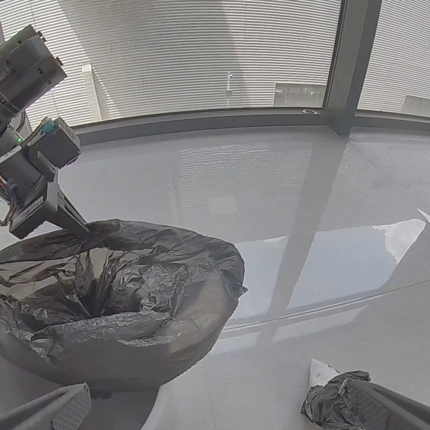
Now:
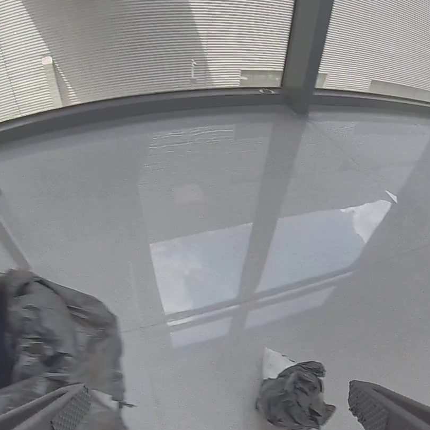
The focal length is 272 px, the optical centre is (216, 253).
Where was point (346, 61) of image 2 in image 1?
[380, 75]
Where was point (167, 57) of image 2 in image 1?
[207, 71]
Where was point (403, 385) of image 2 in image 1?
[427, 400]
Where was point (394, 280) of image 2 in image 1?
[423, 299]
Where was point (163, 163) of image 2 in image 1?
[204, 175]
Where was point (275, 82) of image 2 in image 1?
[315, 100]
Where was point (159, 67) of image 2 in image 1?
[199, 81]
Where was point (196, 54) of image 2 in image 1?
[232, 66]
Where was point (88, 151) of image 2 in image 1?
[130, 160]
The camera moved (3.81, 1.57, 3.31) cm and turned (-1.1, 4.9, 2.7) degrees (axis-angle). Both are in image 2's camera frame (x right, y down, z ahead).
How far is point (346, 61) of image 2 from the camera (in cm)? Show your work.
Same point in image 1: (380, 75)
Lens distortion: too large to triangulate
Estimated depth: about 104.9 cm
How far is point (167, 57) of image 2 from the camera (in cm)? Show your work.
Same point in image 1: (207, 71)
Lens distortion: too large to triangulate
Estimated depth: about 88.7 cm
